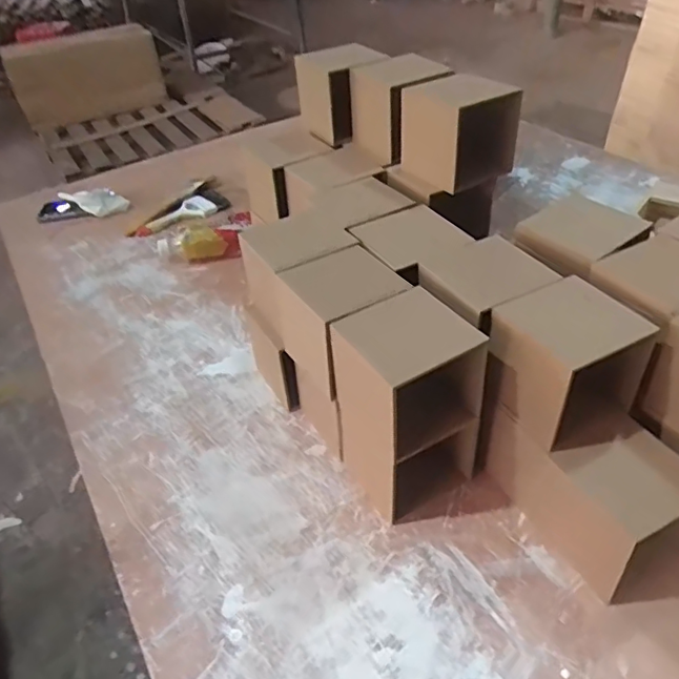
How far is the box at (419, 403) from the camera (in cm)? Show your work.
Endpoints: (408, 290), (408, 514)
Real size ≈ 24.4 cm
Size in the image = 514 - 290 = 224 px
Focal length ≈ 590 px
Depth = focal length · real size / size in the image = 590 · 24.4 / 224 = 64.3 cm
